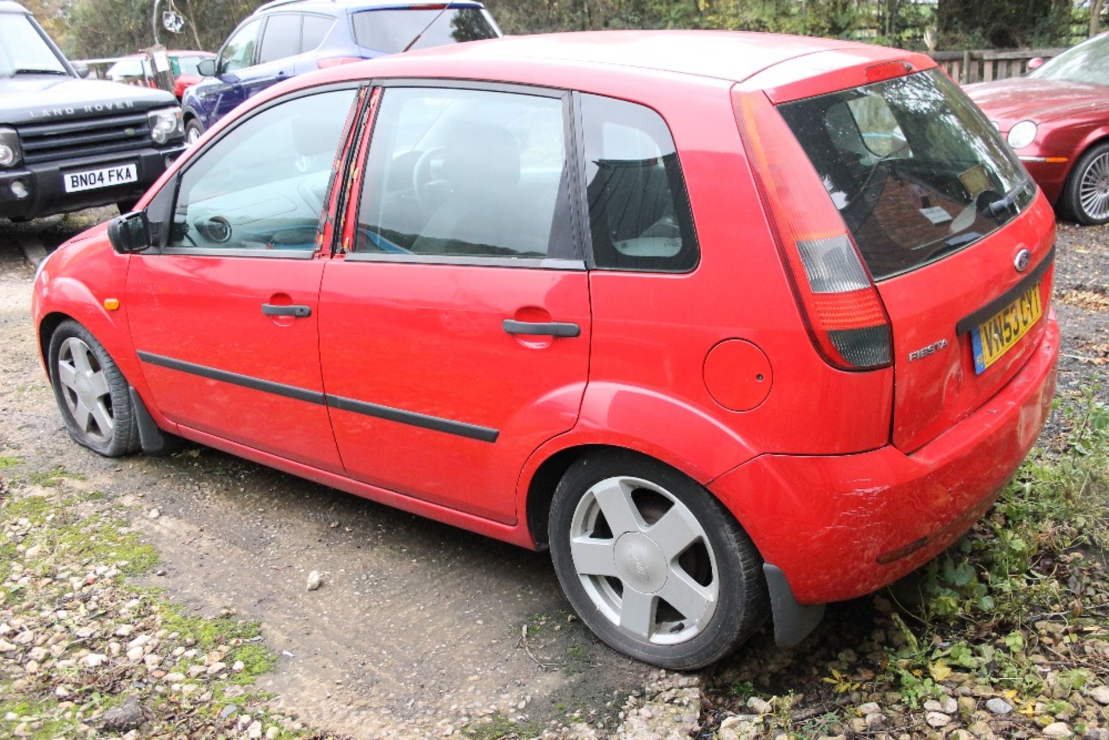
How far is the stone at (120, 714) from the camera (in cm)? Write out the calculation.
Edges: (102, 729), (142, 707)
True size ≈ 12.8 cm
Apparent size = sqrt((142 - 102)^2 + (729 - 707)^2) = 46 px
Focal length ≈ 1000 px
Distance from the camera = focal length * true size / apparent size = 1000 * 12.8 / 46 = 278.3 cm
